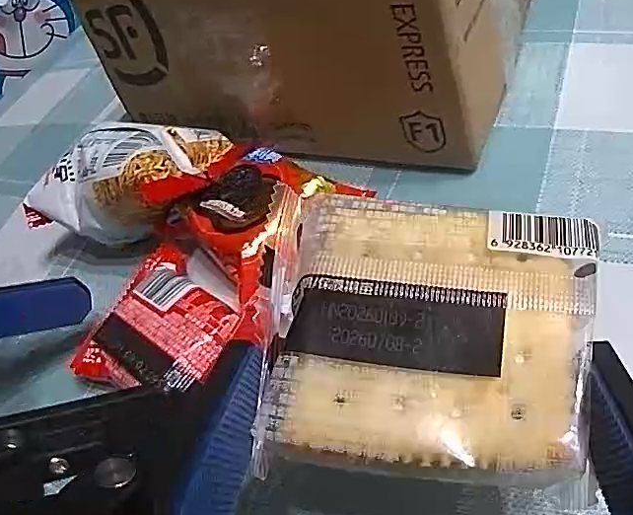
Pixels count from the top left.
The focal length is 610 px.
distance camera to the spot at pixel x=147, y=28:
27.5 cm
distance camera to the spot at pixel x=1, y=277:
32.4 cm
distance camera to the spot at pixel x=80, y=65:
52.1 cm
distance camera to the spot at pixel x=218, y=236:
23.5 cm
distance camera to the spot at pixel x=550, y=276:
11.5 cm
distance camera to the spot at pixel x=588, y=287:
11.2 cm
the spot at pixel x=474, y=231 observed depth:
12.4 cm
